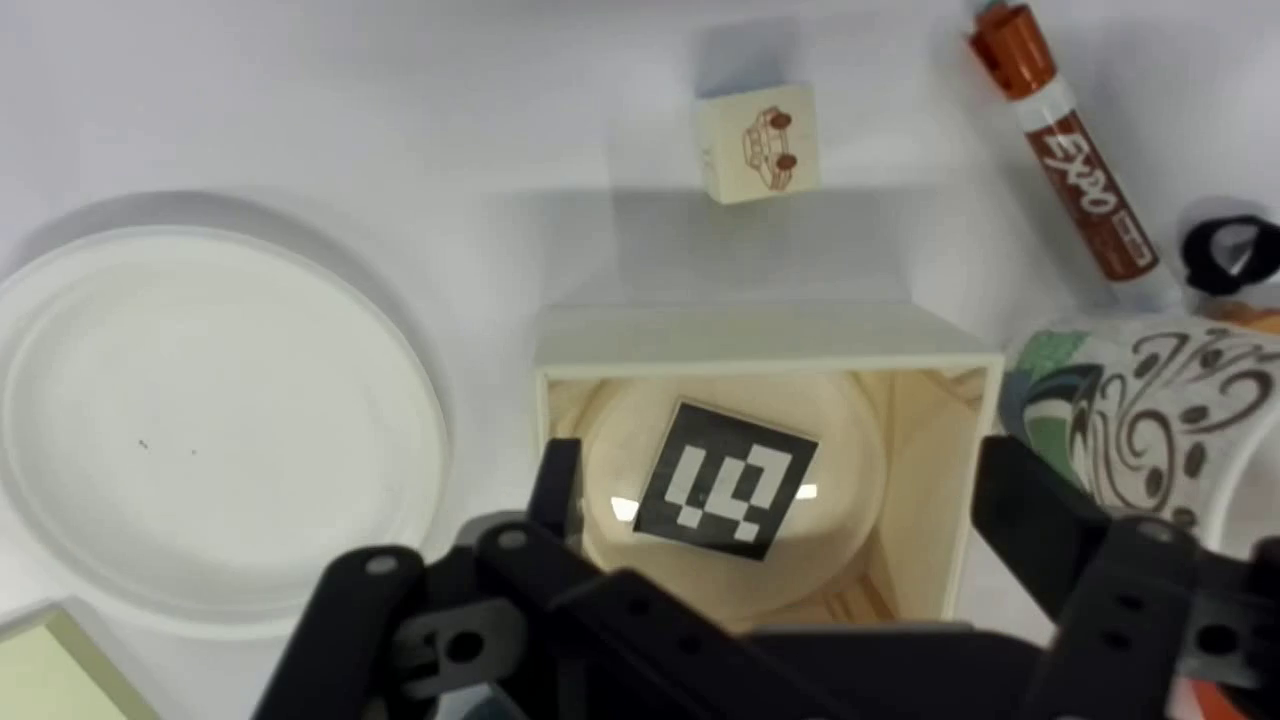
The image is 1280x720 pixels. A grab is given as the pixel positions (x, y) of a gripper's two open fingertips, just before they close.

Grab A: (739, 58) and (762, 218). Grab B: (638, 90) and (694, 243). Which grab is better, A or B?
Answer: A

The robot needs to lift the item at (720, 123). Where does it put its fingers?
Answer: [[664, 156], [837, 125]]

